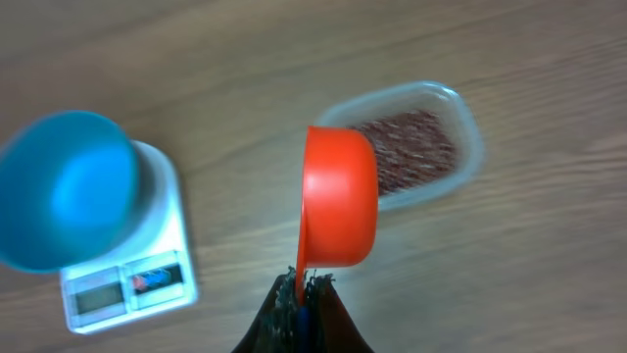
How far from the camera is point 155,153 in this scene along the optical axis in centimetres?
40.0

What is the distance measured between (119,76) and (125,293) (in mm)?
314

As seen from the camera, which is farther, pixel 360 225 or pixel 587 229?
pixel 587 229

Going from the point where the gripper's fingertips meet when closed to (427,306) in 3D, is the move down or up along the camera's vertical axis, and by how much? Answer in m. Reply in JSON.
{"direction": "down", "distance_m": 0.107}

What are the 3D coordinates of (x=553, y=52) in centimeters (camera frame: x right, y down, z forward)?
(30.8, -15.6, 40.1)

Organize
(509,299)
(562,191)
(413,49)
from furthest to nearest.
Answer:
(413,49) > (562,191) > (509,299)

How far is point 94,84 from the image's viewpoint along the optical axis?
0.477 meters

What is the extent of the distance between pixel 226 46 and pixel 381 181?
308 mm

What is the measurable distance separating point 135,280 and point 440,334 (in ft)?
1.135

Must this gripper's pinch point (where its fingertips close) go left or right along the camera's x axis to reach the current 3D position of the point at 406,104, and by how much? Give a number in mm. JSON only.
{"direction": "right", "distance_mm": 107}

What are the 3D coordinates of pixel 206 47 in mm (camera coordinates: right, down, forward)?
(-155, -189, 469)

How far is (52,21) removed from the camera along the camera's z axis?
520 mm

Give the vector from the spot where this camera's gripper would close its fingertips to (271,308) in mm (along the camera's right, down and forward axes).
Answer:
(-9, -5, -23)

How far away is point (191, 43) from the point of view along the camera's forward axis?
47.5 centimetres

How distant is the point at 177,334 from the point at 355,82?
37.9 centimetres

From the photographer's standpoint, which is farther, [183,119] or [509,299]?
[183,119]

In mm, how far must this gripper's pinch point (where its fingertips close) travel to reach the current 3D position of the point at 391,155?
269

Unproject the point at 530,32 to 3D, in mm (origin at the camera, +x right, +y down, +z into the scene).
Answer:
(287, -186, 412)

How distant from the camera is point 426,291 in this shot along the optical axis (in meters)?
0.345

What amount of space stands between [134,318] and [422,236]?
344mm

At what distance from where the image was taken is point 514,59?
405mm

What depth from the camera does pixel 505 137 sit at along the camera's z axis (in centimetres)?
37.9

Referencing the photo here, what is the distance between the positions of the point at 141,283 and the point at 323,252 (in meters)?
0.352

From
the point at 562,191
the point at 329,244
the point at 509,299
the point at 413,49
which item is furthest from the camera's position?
the point at 413,49

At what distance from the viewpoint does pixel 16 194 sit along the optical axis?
13.72 inches

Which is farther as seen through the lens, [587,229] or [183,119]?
[183,119]

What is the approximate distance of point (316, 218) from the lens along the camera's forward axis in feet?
0.308
